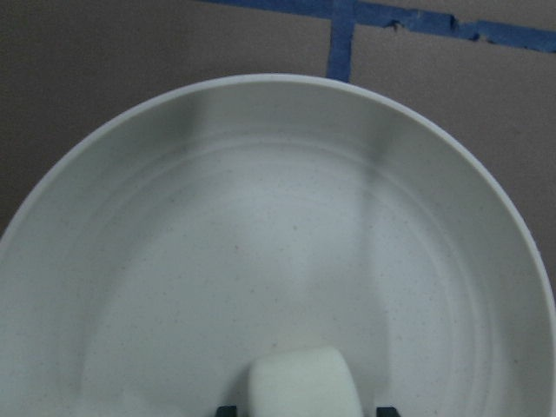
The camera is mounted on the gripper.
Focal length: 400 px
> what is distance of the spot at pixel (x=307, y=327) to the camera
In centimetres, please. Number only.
16.5
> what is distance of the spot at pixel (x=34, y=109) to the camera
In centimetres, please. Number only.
16.1
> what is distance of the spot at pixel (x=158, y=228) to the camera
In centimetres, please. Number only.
16.3
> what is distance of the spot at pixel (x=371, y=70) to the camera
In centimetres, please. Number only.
17.1
